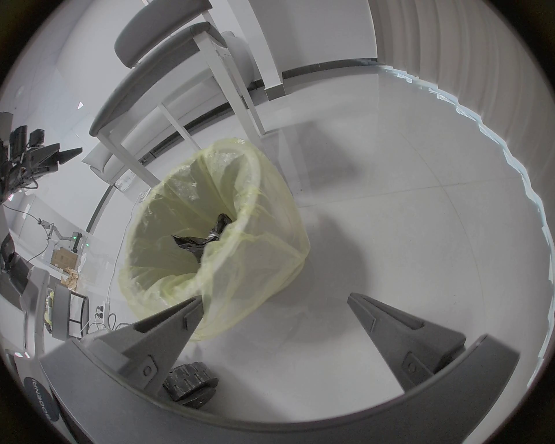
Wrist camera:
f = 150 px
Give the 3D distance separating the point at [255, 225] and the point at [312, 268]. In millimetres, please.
233 mm
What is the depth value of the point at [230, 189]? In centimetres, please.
20.9 cm
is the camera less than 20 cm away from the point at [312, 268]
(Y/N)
N
